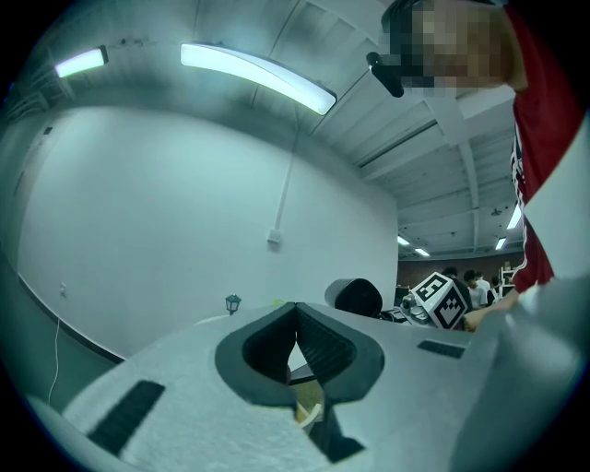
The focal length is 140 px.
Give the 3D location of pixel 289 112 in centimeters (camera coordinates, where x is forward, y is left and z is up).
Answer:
(118.4, 6.4, 129.8)

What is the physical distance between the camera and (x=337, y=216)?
4.631 ft

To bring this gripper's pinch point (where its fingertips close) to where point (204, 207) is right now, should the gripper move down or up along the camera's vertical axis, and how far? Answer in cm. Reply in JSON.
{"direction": "up", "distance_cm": 24.2}

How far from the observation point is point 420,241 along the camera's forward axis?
3898mm

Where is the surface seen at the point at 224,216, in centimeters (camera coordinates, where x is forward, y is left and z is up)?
(92.7, 50.5, 13.3)

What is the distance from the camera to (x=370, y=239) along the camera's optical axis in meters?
1.616

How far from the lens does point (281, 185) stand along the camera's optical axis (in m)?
1.167

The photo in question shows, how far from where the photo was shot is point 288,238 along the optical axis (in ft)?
3.686

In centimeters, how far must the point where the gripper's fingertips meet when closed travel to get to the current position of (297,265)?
103.3

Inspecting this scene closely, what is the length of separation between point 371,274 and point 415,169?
5.245ft

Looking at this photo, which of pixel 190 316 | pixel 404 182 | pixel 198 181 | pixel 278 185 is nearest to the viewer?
pixel 190 316

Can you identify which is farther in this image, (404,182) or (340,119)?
(404,182)

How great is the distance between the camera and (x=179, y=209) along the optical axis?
78.6cm

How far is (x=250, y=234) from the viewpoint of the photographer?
3.257ft

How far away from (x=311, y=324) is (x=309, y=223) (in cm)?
117.0

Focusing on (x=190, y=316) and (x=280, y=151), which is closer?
(x=190, y=316)

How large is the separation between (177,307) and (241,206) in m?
0.846

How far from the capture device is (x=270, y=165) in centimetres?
114.9

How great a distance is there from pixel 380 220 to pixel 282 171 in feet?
4.934

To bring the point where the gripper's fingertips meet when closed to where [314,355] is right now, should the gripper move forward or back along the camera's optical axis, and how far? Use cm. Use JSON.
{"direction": "back", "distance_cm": 3.3}

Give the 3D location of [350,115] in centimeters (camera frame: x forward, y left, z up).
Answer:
(108.8, -56.0, 120.0)

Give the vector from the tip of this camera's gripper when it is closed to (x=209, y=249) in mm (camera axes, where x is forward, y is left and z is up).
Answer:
(741, 584, -46)

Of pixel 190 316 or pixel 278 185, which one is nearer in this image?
pixel 190 316

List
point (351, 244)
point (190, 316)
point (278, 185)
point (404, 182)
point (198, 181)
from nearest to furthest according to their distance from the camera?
point (190, 316), point (198, 181), point (278, 185), point (351, 244), point (404, 182)

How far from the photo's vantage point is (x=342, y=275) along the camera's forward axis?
132.6 cm

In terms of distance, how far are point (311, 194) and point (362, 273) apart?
105.4 centimetres

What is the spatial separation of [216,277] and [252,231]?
1.351ft
